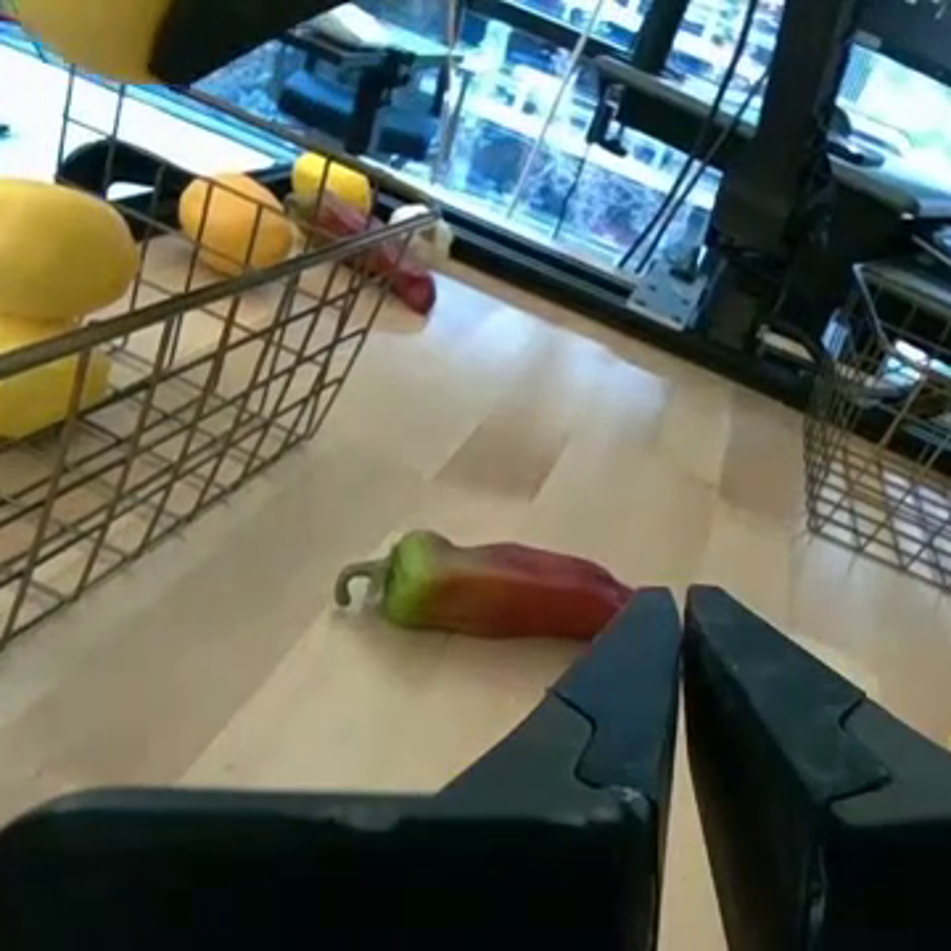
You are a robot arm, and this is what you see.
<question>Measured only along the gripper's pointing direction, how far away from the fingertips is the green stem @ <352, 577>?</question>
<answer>Around 7.8 in.</answer>
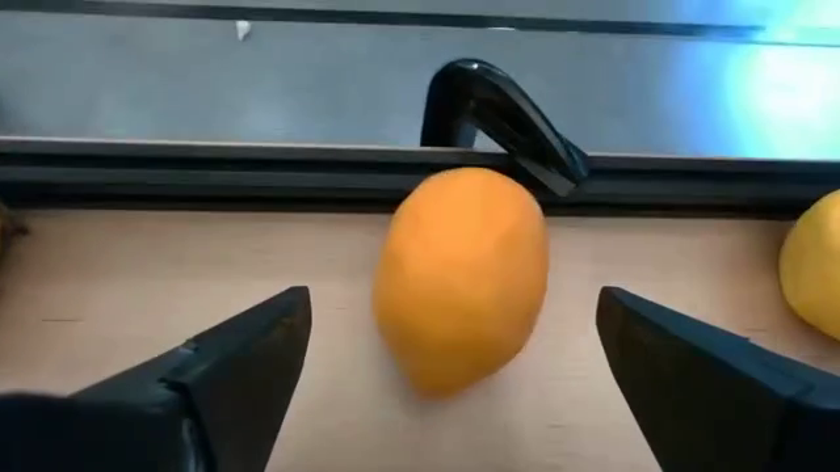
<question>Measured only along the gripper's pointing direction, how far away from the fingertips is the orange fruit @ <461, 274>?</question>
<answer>Around 0.7 in.</answer>
